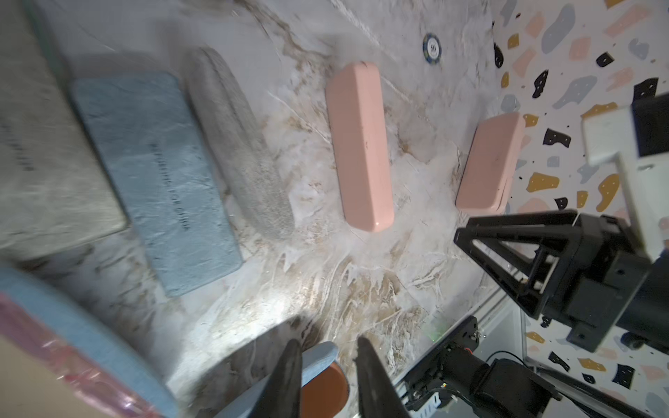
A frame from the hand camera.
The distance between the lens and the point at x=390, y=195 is twenty-five centimetres.
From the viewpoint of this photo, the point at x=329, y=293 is thirty centimetres away.
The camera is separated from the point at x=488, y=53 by forty-three centimetres.
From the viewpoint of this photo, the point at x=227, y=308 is twenty-four centimetres away.
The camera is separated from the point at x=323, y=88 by twenty-eight centimetres.
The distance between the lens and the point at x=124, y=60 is nineteen centimetres.
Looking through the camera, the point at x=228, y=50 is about twenty-two centimetres away.
